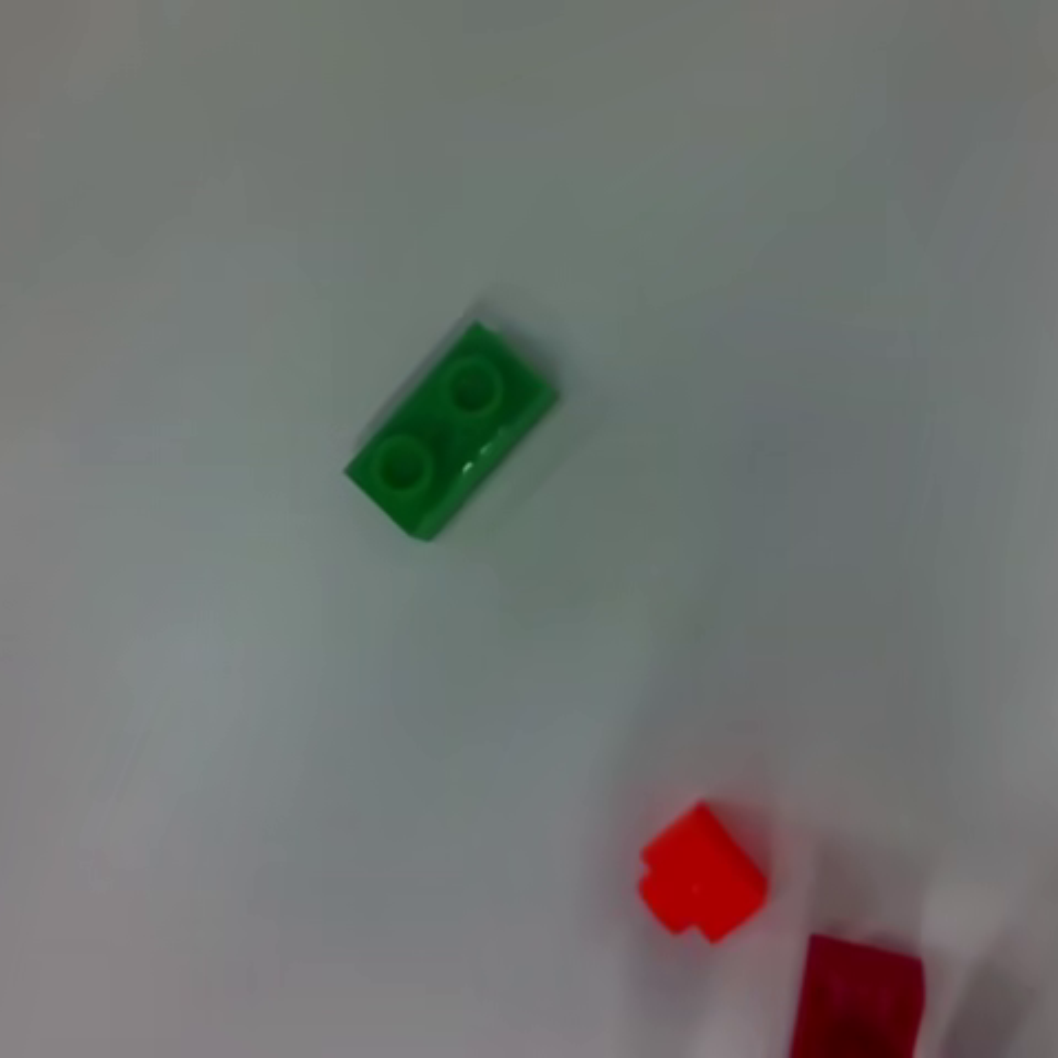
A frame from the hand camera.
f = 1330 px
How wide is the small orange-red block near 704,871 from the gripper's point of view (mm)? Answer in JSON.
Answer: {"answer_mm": 17}
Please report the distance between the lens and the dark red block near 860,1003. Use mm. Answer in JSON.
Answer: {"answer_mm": 191}
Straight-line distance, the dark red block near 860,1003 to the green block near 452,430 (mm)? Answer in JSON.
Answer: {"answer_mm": 104}
